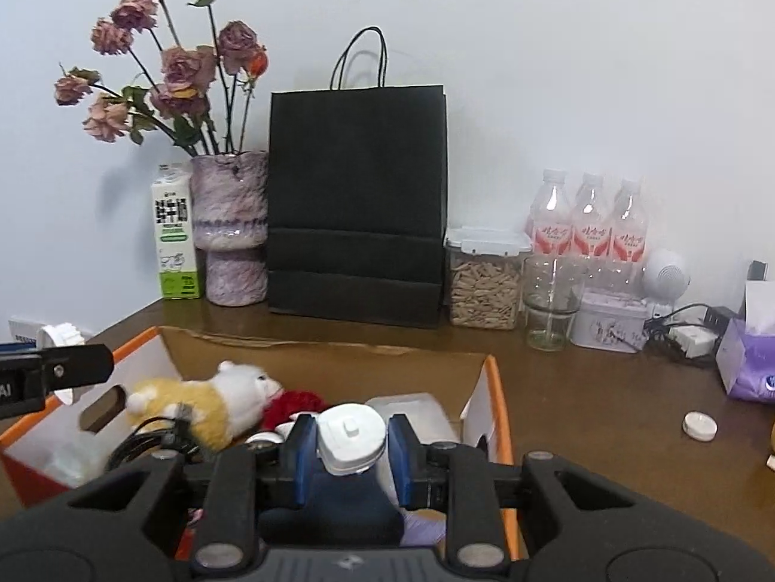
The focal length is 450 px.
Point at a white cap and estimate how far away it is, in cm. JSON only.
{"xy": [352, 432], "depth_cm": 12.6}
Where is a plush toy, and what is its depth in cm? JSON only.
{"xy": [226, 405], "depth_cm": 34.5}
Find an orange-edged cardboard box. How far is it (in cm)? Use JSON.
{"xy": [339, 372], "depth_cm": 40.1}
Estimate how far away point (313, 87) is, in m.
0.648
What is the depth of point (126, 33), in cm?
50.5
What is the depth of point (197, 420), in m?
0.318
